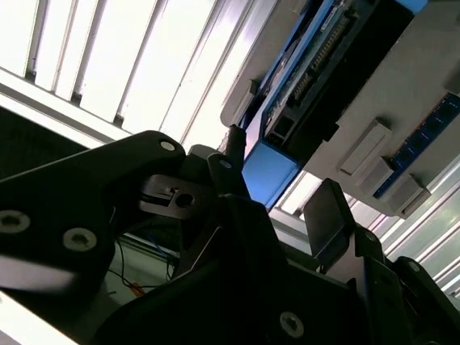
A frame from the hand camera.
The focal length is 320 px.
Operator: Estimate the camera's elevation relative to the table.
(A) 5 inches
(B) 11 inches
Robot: (B)
